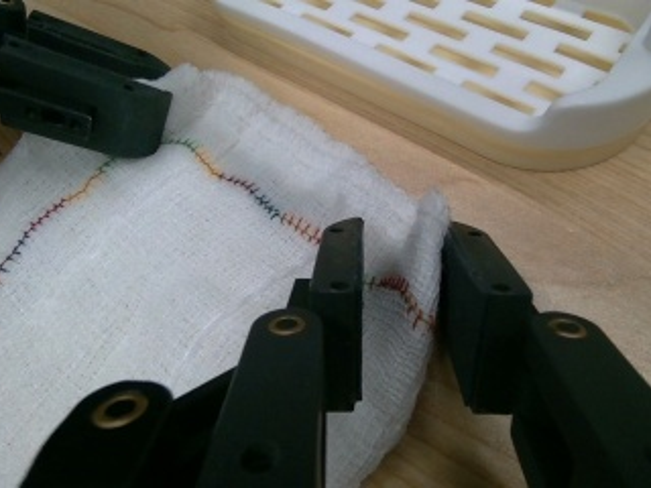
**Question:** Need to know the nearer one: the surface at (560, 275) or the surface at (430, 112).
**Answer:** The surface at (560, 275).

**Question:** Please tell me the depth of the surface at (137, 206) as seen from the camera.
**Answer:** 5.3 inches.

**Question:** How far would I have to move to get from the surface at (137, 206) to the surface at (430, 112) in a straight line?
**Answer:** 3.5 inches.

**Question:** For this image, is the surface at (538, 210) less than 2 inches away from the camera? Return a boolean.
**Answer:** False

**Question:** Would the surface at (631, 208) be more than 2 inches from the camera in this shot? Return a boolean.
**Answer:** True

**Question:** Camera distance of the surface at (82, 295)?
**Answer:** 5.0 inches.

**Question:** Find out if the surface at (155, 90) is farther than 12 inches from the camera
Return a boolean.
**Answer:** False

